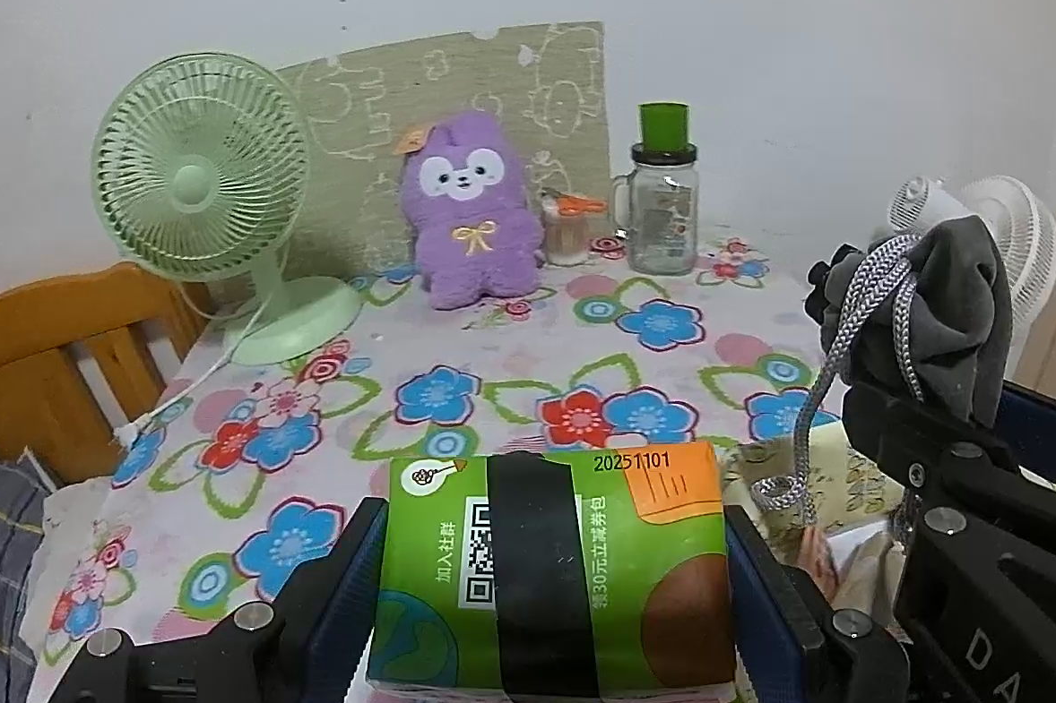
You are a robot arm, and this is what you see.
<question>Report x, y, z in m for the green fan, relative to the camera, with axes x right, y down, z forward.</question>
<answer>(-0.292, -0.181, 0.371)</answer>
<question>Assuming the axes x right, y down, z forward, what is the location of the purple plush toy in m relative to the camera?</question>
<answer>(-0.088, -0.172, 0.558)</answer>
